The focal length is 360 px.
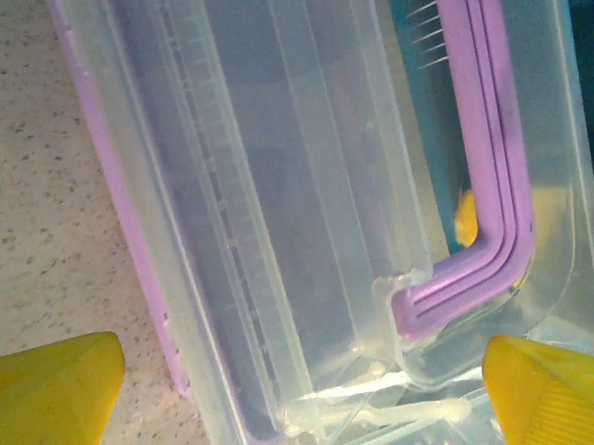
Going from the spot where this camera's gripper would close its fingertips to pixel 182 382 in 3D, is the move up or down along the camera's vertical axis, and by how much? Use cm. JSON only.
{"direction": "down", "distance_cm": 6.3}

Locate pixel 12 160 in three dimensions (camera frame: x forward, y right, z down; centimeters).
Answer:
(16.9, -13.4, -2.9)

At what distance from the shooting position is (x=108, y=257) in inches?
7.68

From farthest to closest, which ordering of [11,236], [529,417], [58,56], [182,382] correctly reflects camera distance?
[182,382] > [58,56] > [11,236] > [529,417]

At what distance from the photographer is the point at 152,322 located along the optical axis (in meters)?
0.209

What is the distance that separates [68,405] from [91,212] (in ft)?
0.457

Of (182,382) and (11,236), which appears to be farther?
(182,382)

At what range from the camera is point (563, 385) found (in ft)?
0.217

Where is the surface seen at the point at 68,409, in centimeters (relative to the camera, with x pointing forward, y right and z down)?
(7.4, -4.7, 3.9)

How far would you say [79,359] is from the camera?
77 millimetres

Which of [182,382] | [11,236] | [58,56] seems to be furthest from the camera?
[182,382]

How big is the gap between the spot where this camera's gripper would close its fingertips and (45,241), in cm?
15.1

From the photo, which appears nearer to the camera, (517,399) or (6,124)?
(517,399)

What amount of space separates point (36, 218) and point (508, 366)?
201 millimetres

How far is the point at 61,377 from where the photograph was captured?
2.83 inches

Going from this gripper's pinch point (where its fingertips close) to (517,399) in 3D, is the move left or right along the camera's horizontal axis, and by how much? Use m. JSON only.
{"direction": "right", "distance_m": 0.048}

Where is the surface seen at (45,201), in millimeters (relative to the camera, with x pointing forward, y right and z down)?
(177, -124, -10)

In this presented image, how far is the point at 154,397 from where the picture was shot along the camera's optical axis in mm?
206

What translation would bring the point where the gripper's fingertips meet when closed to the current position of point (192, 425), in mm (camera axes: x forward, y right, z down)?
(127, -65, 91)

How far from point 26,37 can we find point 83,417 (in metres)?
0.188

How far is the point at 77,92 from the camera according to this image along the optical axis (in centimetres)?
19.1

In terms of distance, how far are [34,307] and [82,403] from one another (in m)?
0.120

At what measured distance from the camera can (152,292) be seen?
8.19 inches

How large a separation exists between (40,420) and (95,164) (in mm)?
158

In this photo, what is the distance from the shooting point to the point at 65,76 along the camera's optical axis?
7.40 inches

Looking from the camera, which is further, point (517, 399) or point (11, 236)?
point (11, 236)
